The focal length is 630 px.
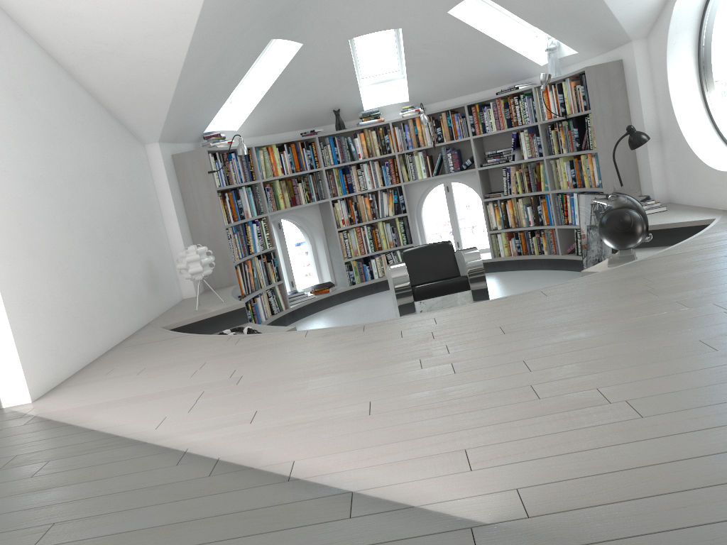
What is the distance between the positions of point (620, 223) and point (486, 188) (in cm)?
337

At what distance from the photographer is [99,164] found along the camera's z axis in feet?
15.6

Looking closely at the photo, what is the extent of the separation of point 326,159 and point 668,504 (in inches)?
258

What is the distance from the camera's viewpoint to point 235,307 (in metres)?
5.09

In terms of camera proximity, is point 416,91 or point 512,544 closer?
point 512,544

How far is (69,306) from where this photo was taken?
13.0 feet

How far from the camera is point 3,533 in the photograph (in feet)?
6.36

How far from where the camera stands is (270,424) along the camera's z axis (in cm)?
238

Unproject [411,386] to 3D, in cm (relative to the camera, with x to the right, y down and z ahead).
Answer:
(19, 52, 247)

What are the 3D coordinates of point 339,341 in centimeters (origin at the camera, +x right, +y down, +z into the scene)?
(-13, 47, 333)

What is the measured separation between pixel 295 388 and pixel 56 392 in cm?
161

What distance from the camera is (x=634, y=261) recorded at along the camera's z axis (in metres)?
3.76

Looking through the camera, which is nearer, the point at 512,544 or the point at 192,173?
the point at 512,544

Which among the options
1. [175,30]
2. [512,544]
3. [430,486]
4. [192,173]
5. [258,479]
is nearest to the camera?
[512,544]

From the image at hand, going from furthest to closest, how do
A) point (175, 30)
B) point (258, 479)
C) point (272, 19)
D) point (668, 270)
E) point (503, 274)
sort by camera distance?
point (503, 274) > point (272, 19) > point (175, 30) > point (668, 270) > point (258, 479)

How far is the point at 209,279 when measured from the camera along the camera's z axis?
6222 mm

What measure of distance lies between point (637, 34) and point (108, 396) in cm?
504

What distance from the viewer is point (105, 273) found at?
4.52 metres

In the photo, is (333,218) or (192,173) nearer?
(192,173)

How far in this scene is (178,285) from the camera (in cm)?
592

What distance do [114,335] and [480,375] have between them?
119 inches

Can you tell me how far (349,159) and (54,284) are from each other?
444cm

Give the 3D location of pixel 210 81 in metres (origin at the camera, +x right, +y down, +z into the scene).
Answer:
(-1.35, -1.52, 5.55)
